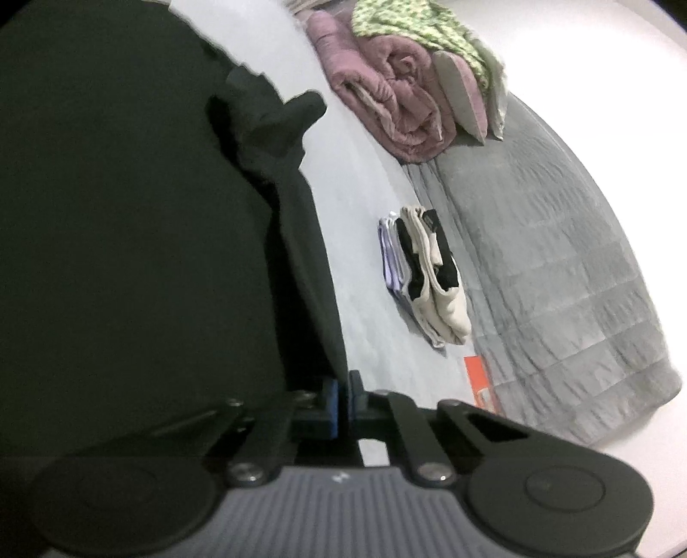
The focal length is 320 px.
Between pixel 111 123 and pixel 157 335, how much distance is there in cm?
11.9

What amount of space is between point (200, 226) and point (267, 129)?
13.7cm

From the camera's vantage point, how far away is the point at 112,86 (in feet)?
0.396

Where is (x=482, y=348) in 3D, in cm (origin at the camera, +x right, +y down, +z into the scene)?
(37.2, 12.0, 77.8)

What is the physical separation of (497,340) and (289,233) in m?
0.742

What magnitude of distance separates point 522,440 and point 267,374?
5.05 inches

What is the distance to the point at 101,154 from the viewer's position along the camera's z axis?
0.111 m

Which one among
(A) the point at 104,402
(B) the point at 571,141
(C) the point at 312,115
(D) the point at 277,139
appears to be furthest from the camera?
(B) the point at 571,141

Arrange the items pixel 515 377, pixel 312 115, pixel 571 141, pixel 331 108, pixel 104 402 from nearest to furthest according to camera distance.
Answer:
pixel 104 402, pixel 312 115, pixel 331 108, pixel 515 377, pixel 571 141

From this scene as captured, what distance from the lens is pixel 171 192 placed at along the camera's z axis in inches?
5.83

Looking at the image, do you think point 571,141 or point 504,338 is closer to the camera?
point 504,338

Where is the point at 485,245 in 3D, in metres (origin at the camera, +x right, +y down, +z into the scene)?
(0.434, -0.170, 0.877)

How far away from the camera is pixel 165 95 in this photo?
16.3 centimetres

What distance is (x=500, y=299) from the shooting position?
2.670 ft

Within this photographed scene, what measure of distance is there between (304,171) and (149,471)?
31.9cm

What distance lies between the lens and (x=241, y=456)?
0.222 ft

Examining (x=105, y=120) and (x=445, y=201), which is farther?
(x=445, y=201)

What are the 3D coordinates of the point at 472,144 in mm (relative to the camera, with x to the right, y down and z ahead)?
(481, -577, 999)

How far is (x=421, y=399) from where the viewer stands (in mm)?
344

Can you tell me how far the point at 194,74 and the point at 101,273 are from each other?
0.209 metres

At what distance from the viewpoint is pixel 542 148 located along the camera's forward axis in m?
0.909

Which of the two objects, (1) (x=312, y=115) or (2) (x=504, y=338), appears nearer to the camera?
(1) (x=312, y=115)

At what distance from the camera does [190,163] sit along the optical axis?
0.552 ft
